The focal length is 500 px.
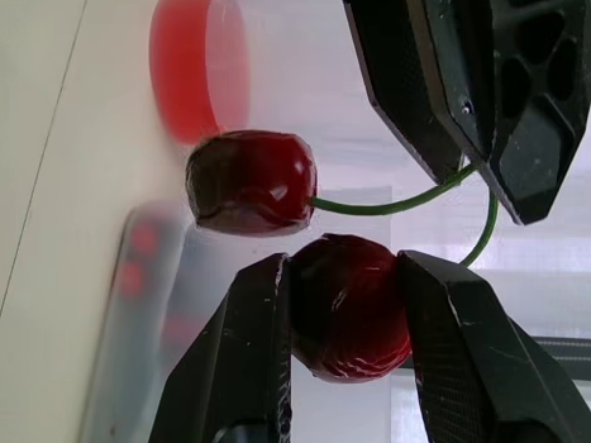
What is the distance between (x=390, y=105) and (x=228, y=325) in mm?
66

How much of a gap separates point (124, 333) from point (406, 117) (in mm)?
322

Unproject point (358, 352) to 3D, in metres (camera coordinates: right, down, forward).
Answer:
(0.012, 0.025, 0.093)

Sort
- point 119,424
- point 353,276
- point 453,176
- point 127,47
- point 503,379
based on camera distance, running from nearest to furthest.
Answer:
point 503,379 → point 353,276 → point 453,176 → point 119,424 → point 127,47

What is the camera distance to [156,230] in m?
0.401

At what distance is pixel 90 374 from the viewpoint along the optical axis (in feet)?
1.206

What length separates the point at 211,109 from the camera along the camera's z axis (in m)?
0.461

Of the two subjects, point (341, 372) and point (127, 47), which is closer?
point (341, 372)

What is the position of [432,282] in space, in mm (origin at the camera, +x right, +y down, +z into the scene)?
(22, 10, 79)

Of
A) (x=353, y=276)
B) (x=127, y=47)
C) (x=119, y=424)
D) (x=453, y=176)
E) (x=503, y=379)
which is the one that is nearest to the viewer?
(x=503, y=379)

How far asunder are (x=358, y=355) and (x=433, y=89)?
5.0cm

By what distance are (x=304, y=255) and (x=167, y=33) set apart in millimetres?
403

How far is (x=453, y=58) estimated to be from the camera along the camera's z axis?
76mm

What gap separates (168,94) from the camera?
0.456m

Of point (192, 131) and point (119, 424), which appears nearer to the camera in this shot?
point (119, 424)

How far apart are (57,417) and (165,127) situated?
0.275m

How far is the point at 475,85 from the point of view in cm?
7.7

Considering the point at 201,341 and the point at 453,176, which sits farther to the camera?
the point at 453,176

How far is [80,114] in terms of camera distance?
1.180 ft

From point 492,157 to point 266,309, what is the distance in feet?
0.143

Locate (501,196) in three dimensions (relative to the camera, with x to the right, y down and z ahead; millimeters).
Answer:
(37, -4, 87)

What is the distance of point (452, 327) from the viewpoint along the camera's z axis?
6.9 centimetres

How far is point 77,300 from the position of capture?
0.356 metres
